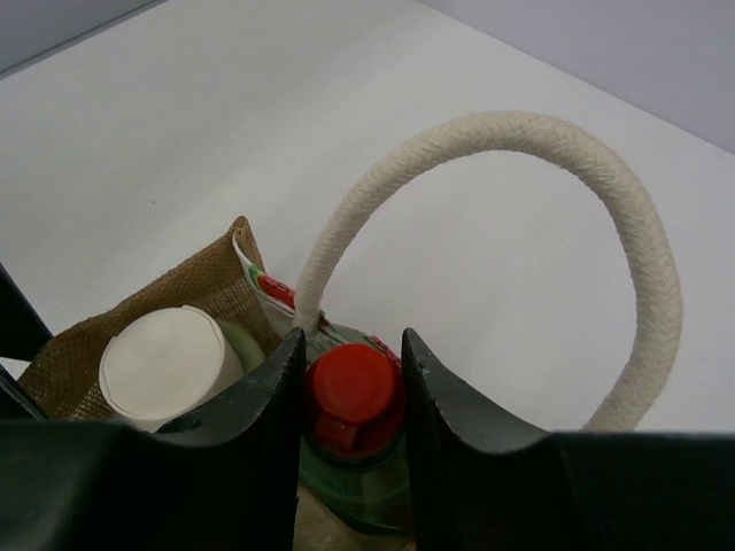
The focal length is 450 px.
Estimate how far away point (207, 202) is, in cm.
40.8
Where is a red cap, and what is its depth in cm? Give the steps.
Pixel: (356, 393)
Endpoints: (355, 343), (355, 458)
Apparent size = 458 - 343 = 115 px
Real size ~ 3.0 cm
Distance from the camera = focal length * real size / apparent size = 450 * 3.0 / 115 = 11.7 cm
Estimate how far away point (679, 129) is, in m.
0.46
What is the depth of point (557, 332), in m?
0.34
